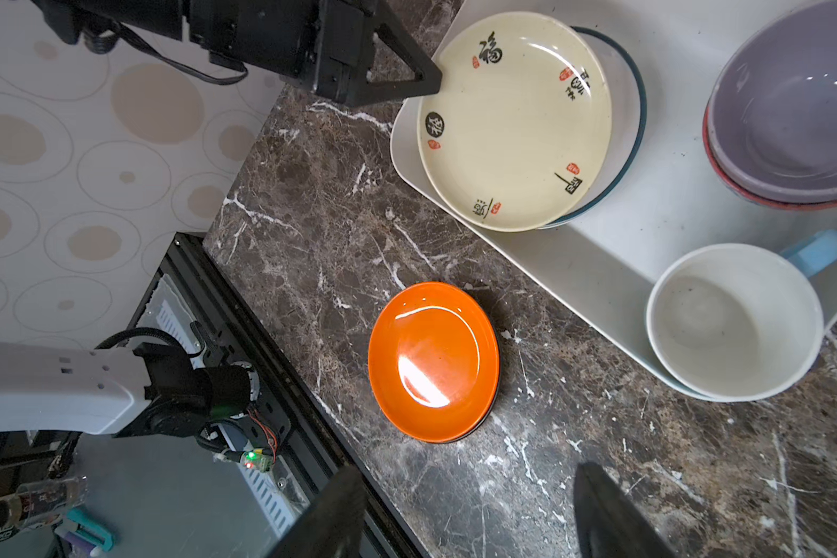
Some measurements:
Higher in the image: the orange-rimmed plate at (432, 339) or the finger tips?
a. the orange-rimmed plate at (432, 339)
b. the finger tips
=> a.
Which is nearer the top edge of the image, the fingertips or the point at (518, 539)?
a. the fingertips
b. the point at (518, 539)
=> a.
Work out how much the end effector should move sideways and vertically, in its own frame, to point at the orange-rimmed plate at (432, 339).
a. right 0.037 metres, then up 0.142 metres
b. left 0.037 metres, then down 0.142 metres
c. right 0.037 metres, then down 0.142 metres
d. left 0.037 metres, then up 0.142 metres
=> b.
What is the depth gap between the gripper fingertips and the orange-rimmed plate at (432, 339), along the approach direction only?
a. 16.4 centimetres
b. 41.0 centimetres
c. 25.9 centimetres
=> c.
